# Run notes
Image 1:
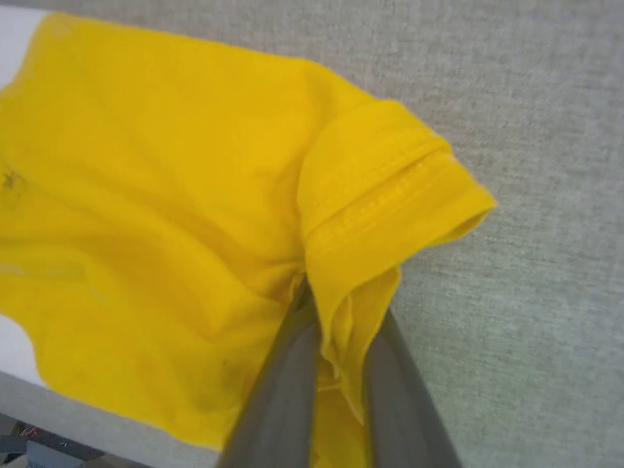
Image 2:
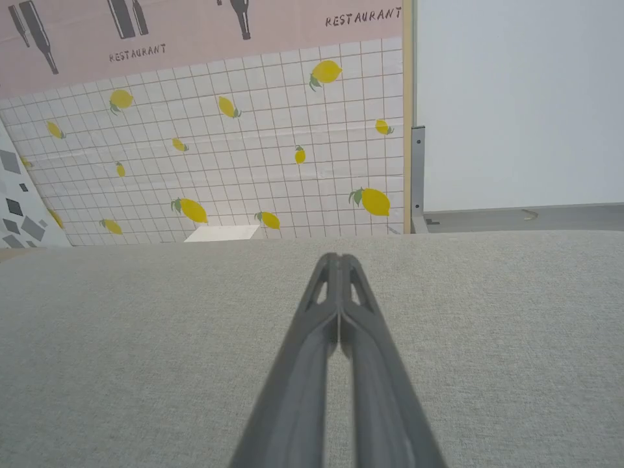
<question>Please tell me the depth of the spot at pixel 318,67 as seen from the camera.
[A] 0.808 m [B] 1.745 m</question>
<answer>[A] 0.808 m</answer>
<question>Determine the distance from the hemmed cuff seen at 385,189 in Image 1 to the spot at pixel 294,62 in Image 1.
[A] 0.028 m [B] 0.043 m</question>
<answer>[B] 0.043 m</answer>
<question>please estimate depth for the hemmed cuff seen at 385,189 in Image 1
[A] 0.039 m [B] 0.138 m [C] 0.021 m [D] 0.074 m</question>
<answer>[D] 0.074 m</answer>
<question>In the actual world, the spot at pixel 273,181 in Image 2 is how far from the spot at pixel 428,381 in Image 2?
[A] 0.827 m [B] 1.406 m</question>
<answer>[A] 0.827 m</answer>
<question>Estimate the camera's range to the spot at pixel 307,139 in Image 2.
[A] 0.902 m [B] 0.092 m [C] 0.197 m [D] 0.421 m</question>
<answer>[A] 0.902 m</answer>
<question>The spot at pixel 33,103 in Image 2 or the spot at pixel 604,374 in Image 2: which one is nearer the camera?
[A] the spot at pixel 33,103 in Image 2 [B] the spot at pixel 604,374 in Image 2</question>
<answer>[B] the spot at pixel 604,374 in Image 2</answer>
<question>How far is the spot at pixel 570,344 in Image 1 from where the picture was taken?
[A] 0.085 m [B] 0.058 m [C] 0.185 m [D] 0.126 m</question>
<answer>[A] 0.085 m</answer>
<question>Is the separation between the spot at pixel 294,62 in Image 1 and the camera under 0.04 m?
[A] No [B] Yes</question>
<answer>[A] No</answer>
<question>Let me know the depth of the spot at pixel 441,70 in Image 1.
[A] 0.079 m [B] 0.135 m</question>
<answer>[A] 0.079 m</answer>
